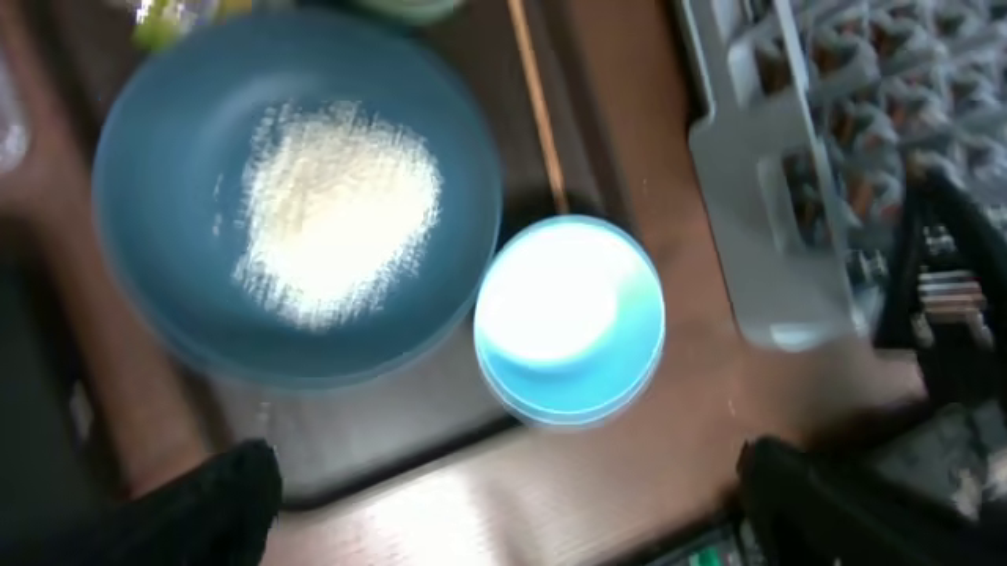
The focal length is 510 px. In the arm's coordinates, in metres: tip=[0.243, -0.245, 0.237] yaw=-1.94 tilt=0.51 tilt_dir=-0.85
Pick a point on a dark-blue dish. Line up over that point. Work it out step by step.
Dark-blue dish: pixel (150, 189)
Where the gripper would land: (416, 336)
Error right in the picture ≈ -0.142 m
Error up in the picture ≈ 0.080 m
Picture right, in the arm's axes = (cos(yaw), sin(yaw)) = (cos(-1.94), sin(-1.94)) = (-0.361, -0.933)
Picture up, in the arm's axes = (-sin(yaw), cos(yaw)) = (0.933, -0.361)
Move = error right * picture right + error up * picture up = -0.142 * (-0.361, -0.933) + 0.080 * (0.933, -0.361) = (0.126, 0.104) m
Goal = tip + move = (0.243, -0.245) + (0.126, 0.104) = (0.369, -0.141) m
Distance to move = sqrt(0.126^2 + 0.104^2) = 0.163 m
Already lined up (within 0.02 m)? 0.163 >= 0.02, so no
